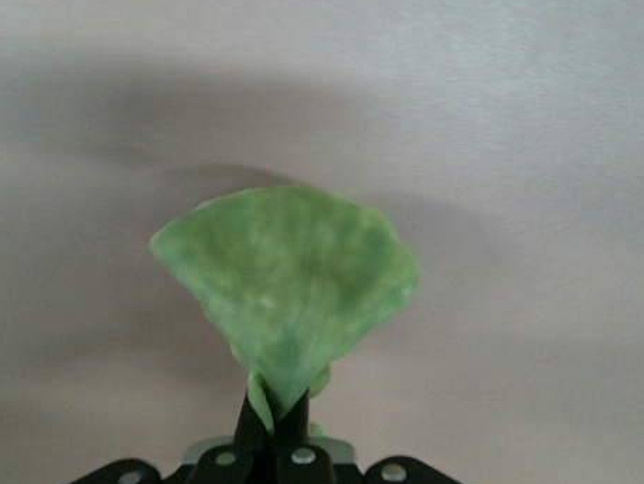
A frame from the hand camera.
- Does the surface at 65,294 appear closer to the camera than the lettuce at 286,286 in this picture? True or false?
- false
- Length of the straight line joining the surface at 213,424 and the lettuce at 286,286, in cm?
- 11 cm
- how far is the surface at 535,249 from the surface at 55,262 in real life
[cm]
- 19 cm
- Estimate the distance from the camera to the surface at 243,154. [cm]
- 20 cm
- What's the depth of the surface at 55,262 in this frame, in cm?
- 22 cm
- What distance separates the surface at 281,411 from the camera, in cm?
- 14 cm
